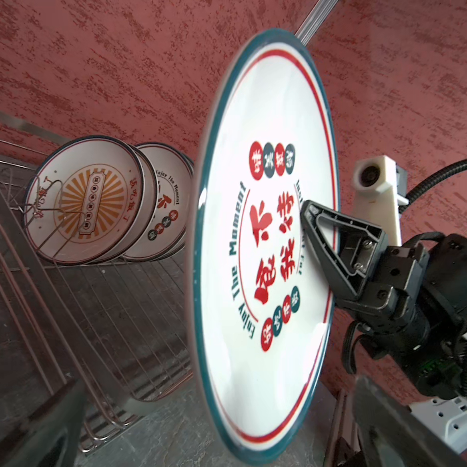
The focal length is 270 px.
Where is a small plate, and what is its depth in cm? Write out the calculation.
Position in the image: (87, 185)
Edge pixels: (46, 259), (120, 141)
Size in the image = √((120 − 46)² + (259 − 141)²) = 139 px
Actual size ≈ 17.9 cm
Depth = focal length × actual size ÷ size in the image = 270 × 17.9 ÷ 139 = 34.8 cm
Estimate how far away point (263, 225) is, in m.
0.151
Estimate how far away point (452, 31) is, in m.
0.671
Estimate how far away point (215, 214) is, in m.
0.095
